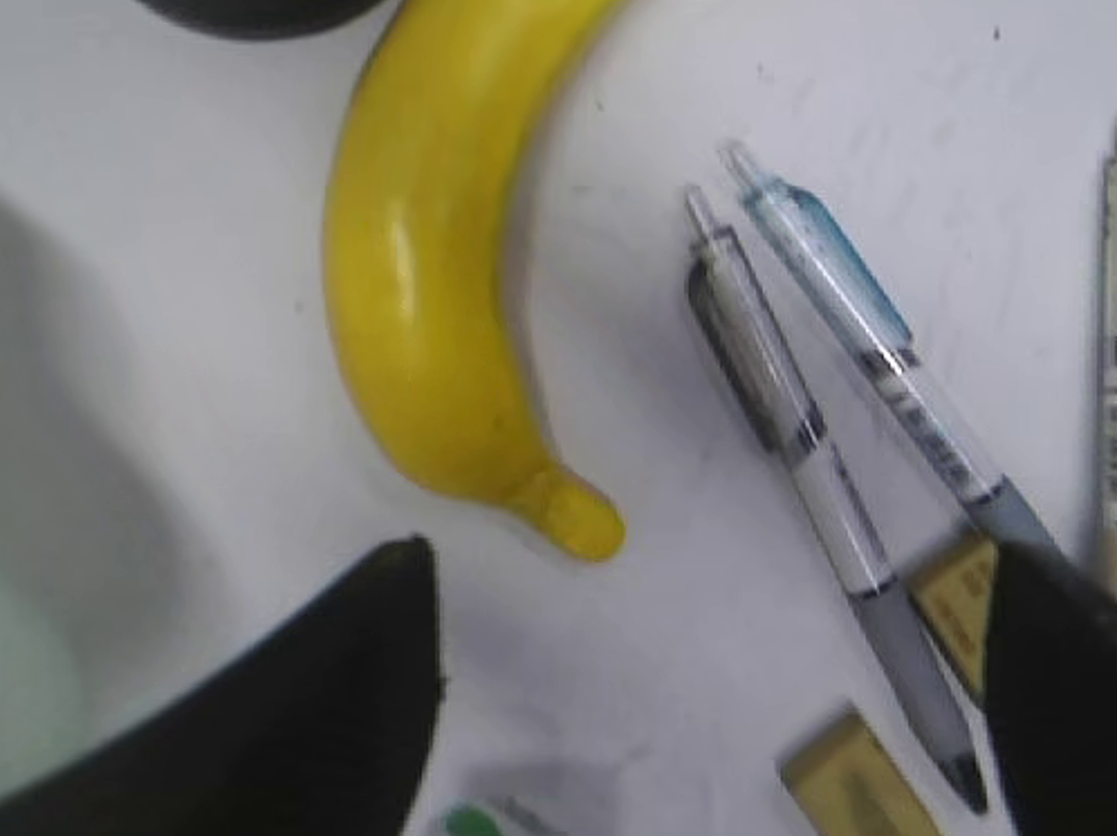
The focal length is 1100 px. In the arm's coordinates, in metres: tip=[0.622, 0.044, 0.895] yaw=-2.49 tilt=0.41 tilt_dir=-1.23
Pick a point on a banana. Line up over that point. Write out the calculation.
Banana: at (460, 209)
Going straight down, the gripper lands at: (626, 496)
Gap right in the picture ≈ -0.034 m
Gap up in the picture ≈ 0.059 m
Picture right, in the arm's axes = (cos(yaw), sin(yaw)) = (cos(-2.49), sin(-2.49)) = (-0.795, -0.606)
Picture up, in the arm's axes = (-sin(yaw), cos(yaw)) = (0.606, -0.795)
Move = gap right * picture right + gap up * picture up = -0.034 * (-0.795, -0.606) + 0.059 * (0.606, -0.795) = (0.063, -0.026) m
Goal = tip + move = (0.622, 0.044) + (0.063, -0.026) = (0.685, 0.018) m
Distance to move = sqrt(0.063^2 + (-0.026)^2) = 0.068 m
Lined up already (within 0.02 m)? 0.068 >= 0.02, so no
